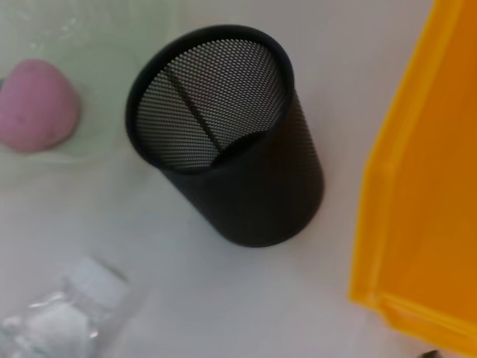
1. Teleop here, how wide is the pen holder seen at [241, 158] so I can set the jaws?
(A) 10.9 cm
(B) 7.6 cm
(B) 7.6 cm
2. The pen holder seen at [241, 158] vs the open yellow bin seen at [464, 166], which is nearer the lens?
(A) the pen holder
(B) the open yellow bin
(A) the pen holder
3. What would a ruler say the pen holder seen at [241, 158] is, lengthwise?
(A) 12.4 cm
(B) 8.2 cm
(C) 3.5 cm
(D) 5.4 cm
(A) 12.4 cm
